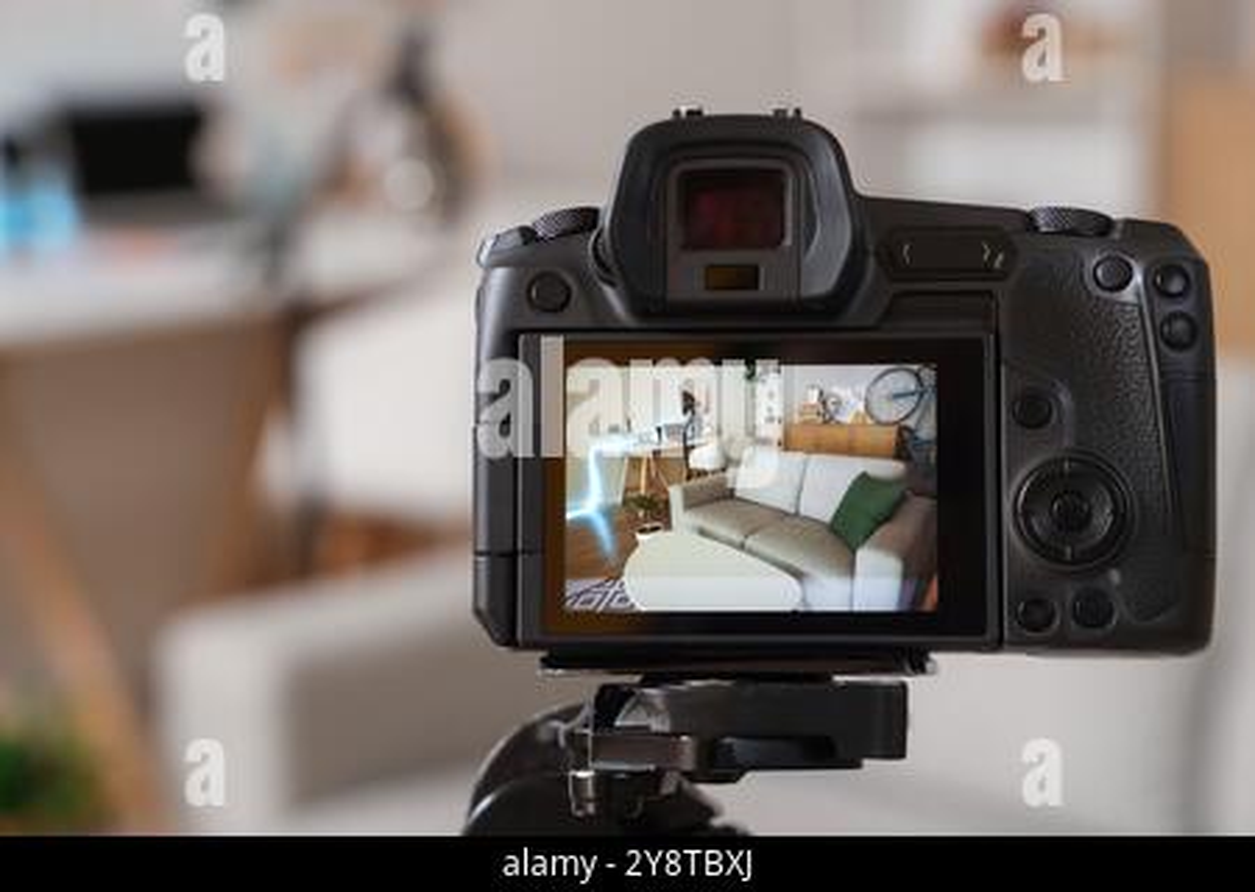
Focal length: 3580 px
Measure the width of the camera @ (838,416) from the image. Give it in mm. 134
Tell me the distance between the camera and the tripod. Give it in mm. 663
